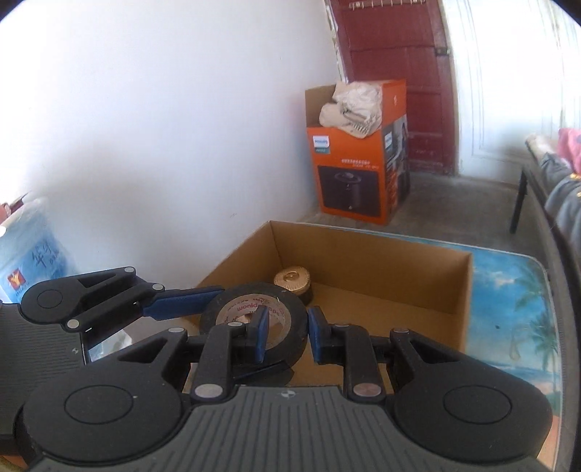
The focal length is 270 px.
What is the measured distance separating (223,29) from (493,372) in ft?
4.219

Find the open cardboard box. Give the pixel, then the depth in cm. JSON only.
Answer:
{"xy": [399, 261], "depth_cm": 33.7}

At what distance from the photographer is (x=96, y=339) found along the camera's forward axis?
112mm

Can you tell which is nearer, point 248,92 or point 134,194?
point 134,194

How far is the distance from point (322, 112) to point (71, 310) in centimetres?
136.9

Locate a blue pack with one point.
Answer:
[28, 250]

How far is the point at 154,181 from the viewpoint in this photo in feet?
2.658

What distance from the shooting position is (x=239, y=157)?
1.104 metres

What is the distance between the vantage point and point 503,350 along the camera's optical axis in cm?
25.9

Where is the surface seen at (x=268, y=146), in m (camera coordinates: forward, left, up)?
(1.240, 0.093, 0.493)

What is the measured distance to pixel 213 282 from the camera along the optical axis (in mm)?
346

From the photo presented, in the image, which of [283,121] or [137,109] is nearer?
[137,109]

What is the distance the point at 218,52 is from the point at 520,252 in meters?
1.593

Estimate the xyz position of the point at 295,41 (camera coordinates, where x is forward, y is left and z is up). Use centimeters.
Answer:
(122.8, -4.2, 118.3)

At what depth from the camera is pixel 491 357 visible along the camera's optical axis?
10.18 inches

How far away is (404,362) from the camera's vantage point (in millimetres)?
69

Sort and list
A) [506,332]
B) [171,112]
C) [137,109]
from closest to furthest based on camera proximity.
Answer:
[506,332] < [137,109] < [171,112]

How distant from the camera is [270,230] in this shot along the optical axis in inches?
16.97

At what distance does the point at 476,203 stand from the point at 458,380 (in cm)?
170.0
